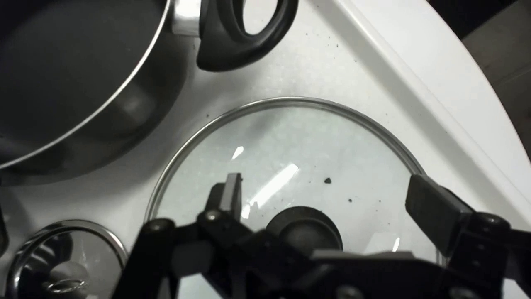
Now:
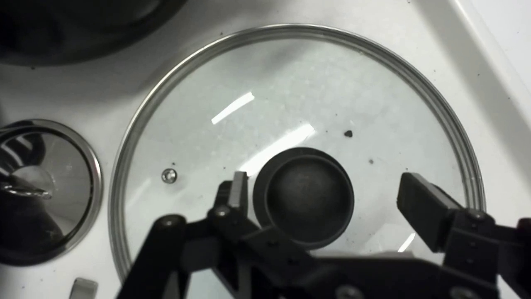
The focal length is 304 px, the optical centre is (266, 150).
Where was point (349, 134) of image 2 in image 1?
[328, 181]
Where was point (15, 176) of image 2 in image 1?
[54, 272]
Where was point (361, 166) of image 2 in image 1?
[342, 207]
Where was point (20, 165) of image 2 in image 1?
[57, 262]
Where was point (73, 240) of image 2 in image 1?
out of view
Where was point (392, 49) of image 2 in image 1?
[349, 103]
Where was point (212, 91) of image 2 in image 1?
[209, 166]
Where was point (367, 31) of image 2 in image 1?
[326, 92]
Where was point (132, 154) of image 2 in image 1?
hidden
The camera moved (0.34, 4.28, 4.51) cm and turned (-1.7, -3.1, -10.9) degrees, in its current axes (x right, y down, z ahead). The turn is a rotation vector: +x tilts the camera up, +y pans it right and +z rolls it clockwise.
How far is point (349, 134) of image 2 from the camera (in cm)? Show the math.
Match in image 1: (328, 181)
Lens distortion: small
Without the rotation = (328, 181) rotated by (1.7, 3.1, 10.9) degrees = (339, 185)
Disparity in y = 185 − 134 = 51 px
Pixels from centre = 185 − 150 = 35 px
Depth = (focal length × move down − pixels from centre × move ahead) ÷ disparity = (304 × 4.28 − 35 × 4.51) ÷ 51 = (1301.12 − 157.85) ÷ 51 = 1143.27 ÷ 51 = 22.4 cm
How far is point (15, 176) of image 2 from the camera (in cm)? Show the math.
Match in image 1: (54, 272)
Lens distortion: small
Without the rotation = (54, 272) rotated by (1.7, 3.1, 10.9) degrees = (62, 219)
Disparity in x = 62 − 15 = 47 px
Pixels from centre = 62 − 266 = -204 px
Depth = (focal length × move right − pixels from centre × move ahead) ÷ disparity = (304 × 0.34 − (-204) × 4.51) ÷ 47 = (103.36 − (-920.04)) ÷ 47 = 1023.4 ÷ 47 = 21.8 cm
